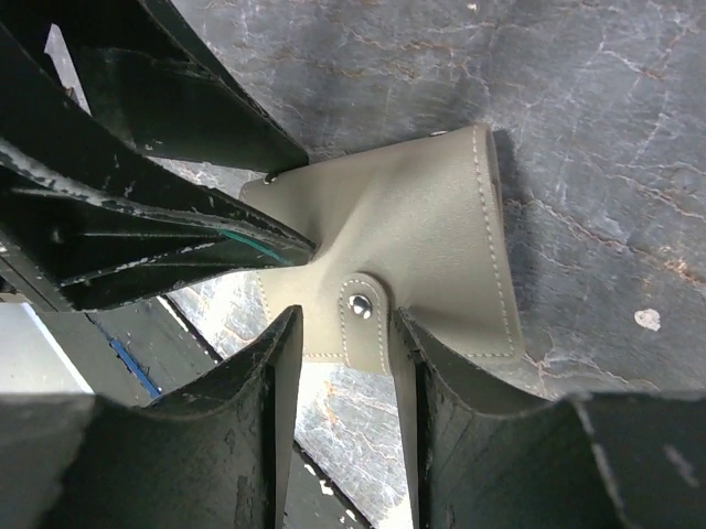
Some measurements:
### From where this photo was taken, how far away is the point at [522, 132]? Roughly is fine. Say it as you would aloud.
Fourteen centimetres

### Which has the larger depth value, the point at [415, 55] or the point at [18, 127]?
The point at [415, 55]

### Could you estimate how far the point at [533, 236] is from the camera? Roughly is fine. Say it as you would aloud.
Fourteen centimetres

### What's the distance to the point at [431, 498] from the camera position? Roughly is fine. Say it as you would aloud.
Eight centimetres

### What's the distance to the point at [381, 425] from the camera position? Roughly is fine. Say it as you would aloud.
Nineteen centimetres

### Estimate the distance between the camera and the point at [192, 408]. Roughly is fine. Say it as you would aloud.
Seven centimetres

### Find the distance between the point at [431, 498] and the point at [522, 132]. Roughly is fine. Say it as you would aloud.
Eleven centimetres

